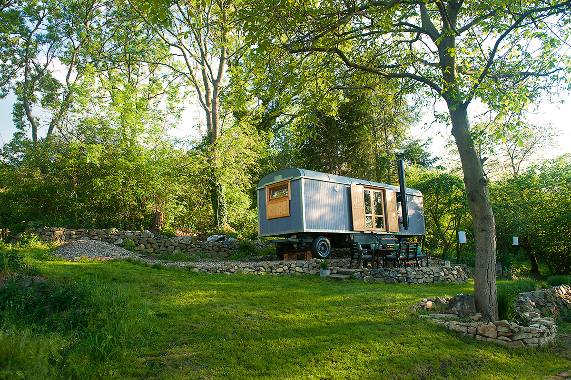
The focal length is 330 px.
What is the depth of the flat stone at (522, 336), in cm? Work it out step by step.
Endpoints: (510, 337), (532, 335)
Physical size ~ 25.9 cm
Apparent size = sqrt((532 - 510)**2 + (337 - 335)**2) = 22 px
Depth = focal length * physical size / apparent size = 330 * 25.9 / 22 = 388.5 cm
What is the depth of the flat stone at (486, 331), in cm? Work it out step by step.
Endpoints: (476, 330), (496, 330)
Physical size ~ 23.8 cm
Apparent size = 496 - 476 = 20 px
Depth = focal length * physical size / apparent size = 330 * 23.8 / 20 = 392.7 cm
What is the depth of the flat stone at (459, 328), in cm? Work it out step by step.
Endpoints: (448, 325), (467, 329)
Physical size ~ 23.7 cm
Apparent size = sqrt((467 - 448)**2 + (329 - 325)**2) = 19 px
Depth = focal length * physical size / apparent size = 330 * 23.7 / 19 = 411.6 cm
